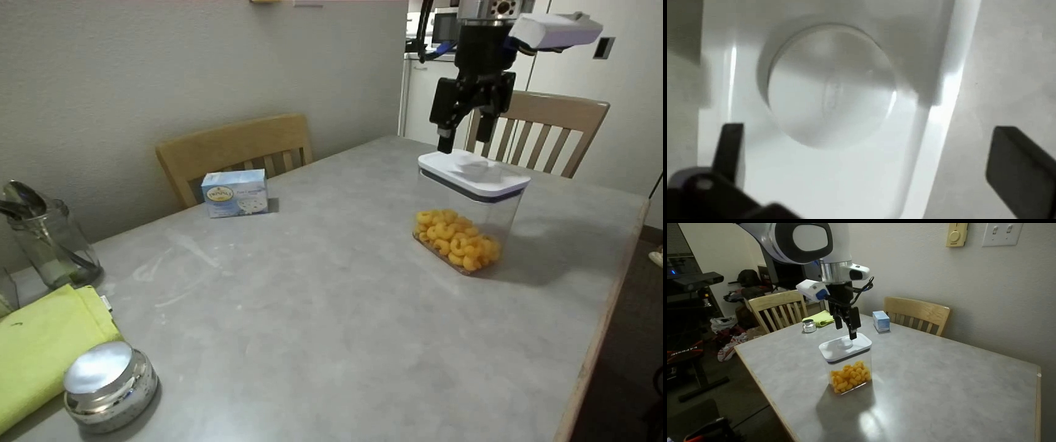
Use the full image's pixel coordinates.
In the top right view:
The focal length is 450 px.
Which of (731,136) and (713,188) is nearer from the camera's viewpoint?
(713,188)

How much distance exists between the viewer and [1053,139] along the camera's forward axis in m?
0.416

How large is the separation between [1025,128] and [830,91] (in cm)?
26.8

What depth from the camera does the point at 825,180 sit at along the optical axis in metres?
0.213

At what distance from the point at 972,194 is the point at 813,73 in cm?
28.7

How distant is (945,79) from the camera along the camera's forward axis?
20.1cm

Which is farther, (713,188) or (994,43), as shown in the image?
(994,43)

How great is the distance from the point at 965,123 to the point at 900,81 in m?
0.211

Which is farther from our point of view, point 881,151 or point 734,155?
point 881,151

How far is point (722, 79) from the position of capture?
0.619 feet

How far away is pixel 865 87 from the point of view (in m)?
0.185

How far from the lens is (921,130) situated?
0.209m

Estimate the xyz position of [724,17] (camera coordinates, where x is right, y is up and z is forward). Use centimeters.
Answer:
(-5.7, 3.8, 18.0)

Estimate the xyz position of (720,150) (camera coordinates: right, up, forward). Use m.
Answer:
(-0.042, -0.012, 0.130)

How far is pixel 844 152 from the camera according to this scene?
0.683 ft

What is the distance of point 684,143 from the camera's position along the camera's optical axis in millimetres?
358

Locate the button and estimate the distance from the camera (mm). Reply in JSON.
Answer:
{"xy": [832, 87], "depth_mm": 182}

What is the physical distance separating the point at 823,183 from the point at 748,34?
0.256 feet
